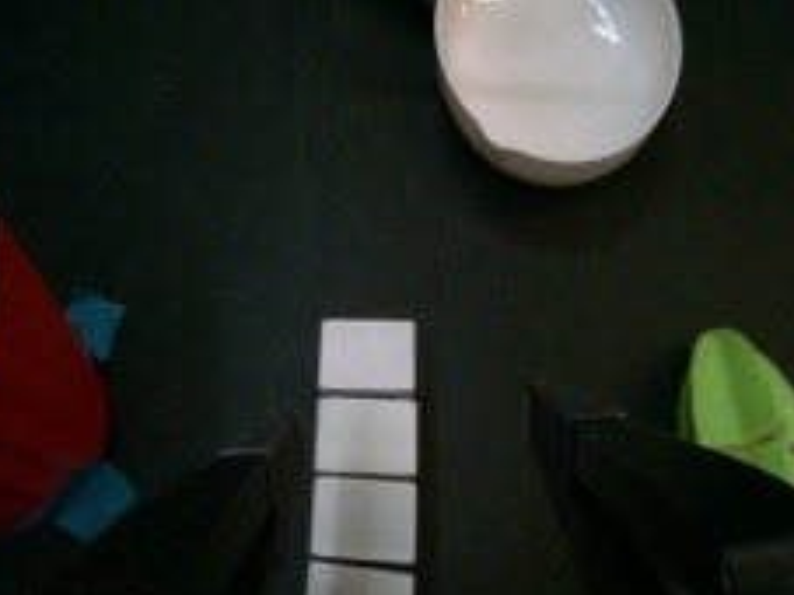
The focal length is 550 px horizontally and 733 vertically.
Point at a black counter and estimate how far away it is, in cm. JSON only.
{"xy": [204, 92], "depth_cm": 27.3}
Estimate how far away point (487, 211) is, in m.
0.262
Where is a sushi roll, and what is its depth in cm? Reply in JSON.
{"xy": [365, 484], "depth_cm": 19.8}
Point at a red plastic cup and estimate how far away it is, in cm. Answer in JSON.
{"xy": [8, 372], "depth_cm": 15.5}
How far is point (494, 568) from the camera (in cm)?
22.2
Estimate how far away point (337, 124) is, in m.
0.271
